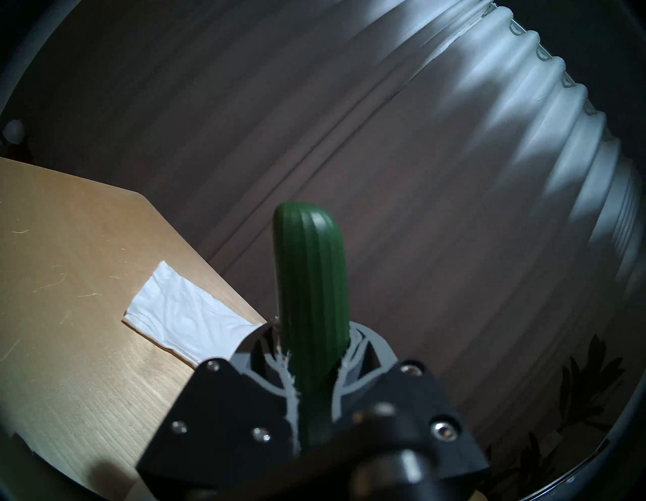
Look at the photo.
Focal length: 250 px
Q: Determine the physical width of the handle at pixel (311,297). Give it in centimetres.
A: 2.7 centimetres.
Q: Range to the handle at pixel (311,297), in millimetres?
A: 89 millimetres.
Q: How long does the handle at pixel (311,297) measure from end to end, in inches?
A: 2.8 inches.
